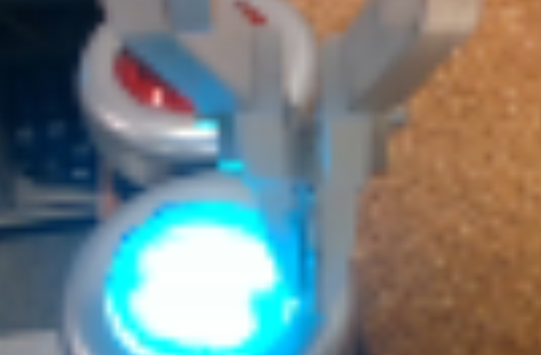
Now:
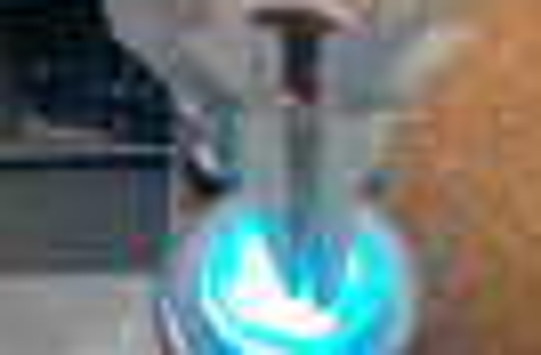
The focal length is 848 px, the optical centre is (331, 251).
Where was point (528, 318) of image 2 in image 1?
[489, 302]
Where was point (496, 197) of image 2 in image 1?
[446, 180]
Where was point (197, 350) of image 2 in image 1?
out of view
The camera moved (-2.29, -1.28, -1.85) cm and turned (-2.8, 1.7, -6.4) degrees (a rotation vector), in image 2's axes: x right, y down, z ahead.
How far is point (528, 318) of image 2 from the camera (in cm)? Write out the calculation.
Same point in image 1: (489, 302)
Lens distortion: small
With the camera's turn undone = (489, 302) rotated by (2.8, -1.7, 6.4) degrees = (459, 276)
Disparity in x = 459 - 528 = -69 px
Pixels from centre = 459 - 331 = 128 px
Depth = (focal length × move right - pixels from centre × move ahead) / disparity = (848 × (-2.29) - 128 × (-1.85)) / (-69) = (-1941.92 - (-236.8)) / (-69) = -1705.12 / (-69) = 24.7 cm
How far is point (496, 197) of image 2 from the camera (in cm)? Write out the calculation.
Same point in image 1: (446, 180)
Lens distortion: small
With the camera's turn undone = (446, 180) rotated by (2.8, -1.7, 6.4) degrees = (431, 150)
Disparity in x = 431 - 496 = -65 px
Pixels from centre = 431 - 331 = 100 px
Depth = (focal length × move right - pixels from centre × move ahead) / disparity = (848 × (-2.29) - 100 × (-1.85)) / (-65) = (-1941.92 - (-185)) / (-65) = -1756.92 / (-65) = 27.0 cm
